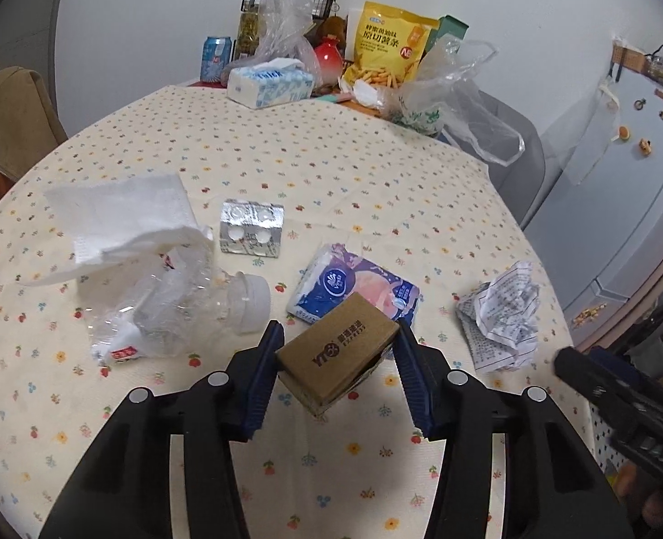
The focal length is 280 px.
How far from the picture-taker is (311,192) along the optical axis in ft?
0.853

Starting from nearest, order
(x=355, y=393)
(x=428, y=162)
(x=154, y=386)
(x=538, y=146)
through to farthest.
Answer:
(x=154, y=386), (x=355, y=393), (x=428, y=162), (x=538, y=146)

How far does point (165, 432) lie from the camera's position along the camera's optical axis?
62mm

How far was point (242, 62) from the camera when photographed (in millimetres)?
445

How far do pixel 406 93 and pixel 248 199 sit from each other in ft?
1.016

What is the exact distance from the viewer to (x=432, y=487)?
112mm

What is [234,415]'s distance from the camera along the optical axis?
6.7 centimetres

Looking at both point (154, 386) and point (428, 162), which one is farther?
point (428, 162)

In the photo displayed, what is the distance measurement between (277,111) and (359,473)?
0.475 m

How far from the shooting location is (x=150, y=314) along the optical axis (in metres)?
0.107

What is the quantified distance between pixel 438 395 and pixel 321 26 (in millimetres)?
919

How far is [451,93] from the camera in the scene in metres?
0.320

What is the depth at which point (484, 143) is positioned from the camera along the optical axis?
17.52 inches

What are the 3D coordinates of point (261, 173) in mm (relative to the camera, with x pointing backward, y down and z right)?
(-262, -95, -71)

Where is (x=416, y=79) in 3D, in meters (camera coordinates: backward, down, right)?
(-0.386, -0.327, 0.147)

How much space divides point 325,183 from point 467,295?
17.5 cm

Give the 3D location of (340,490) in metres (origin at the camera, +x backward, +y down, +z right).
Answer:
(-0.106, 0.109, 0.004)

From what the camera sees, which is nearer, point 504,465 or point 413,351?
point 413,351

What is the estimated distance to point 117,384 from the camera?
10.8 centimetres

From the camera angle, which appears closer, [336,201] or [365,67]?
[336,201]

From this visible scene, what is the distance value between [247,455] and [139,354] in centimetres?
6.9

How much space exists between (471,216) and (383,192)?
0.418 ft

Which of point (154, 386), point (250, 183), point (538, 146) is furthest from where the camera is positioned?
point (538, 146)
